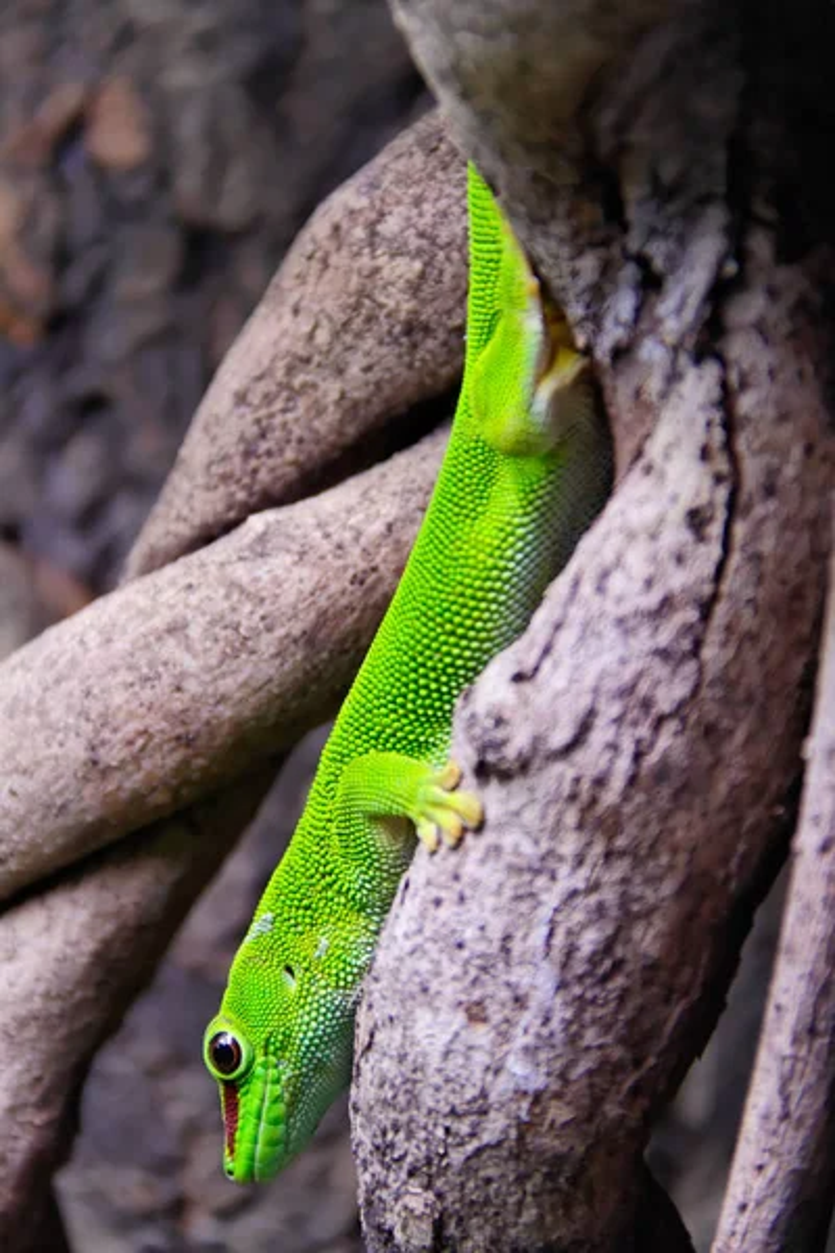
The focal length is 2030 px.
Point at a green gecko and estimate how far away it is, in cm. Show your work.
Location: (412, 702)
Edges: (236, 1178), (554, 310)
Apparent span = sqrt((554 - 236)**2 + (1178 - 310)**2) = 924 px
Actual span ~ 11.5 cm
Distance from the camera = focal length * actual span / apparent span = 2030 * 11.5 / 924 = 25.3 cm
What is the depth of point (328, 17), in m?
0.365
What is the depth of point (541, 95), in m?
0.198
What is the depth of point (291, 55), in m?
0.369
